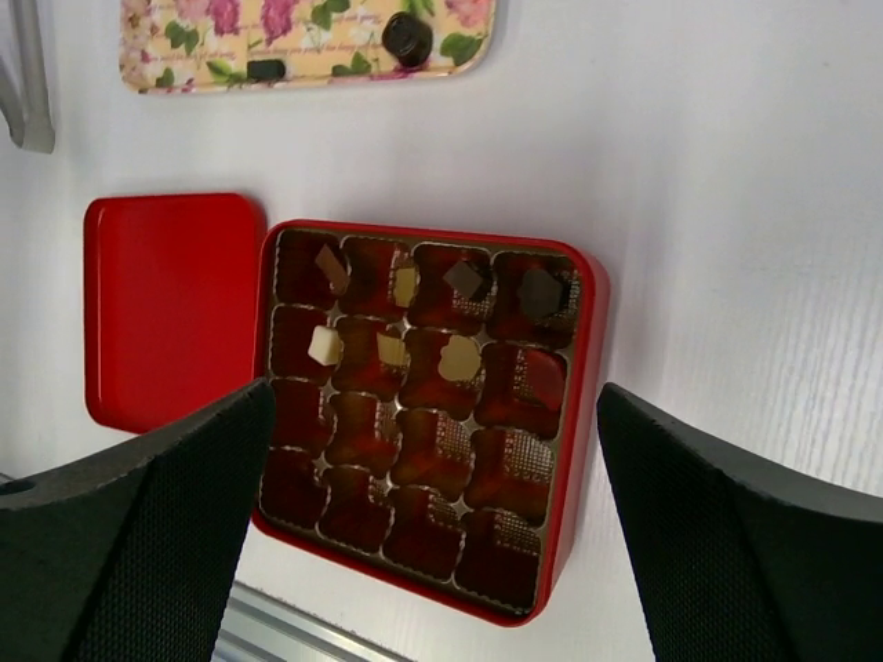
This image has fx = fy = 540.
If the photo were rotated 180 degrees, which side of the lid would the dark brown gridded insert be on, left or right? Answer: left
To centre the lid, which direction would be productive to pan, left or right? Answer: left
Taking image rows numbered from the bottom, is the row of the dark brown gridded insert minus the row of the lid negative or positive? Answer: negative
